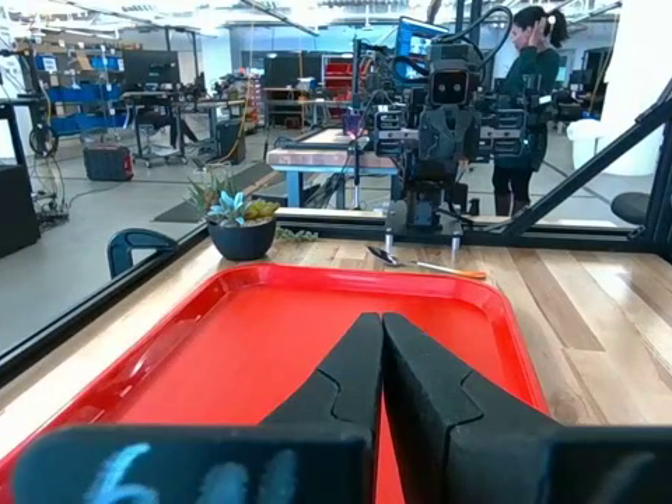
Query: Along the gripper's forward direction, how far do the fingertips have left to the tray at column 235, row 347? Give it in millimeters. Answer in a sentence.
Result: Looking down the gripper's axis, the fingertips are behind the tray at column 235, row 347 by 297 millimeters.
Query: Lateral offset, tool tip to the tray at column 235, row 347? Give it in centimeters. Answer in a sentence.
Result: To be in line with the tray at column 235, row 347, the fingertips should slide 11.8 centimeters left.
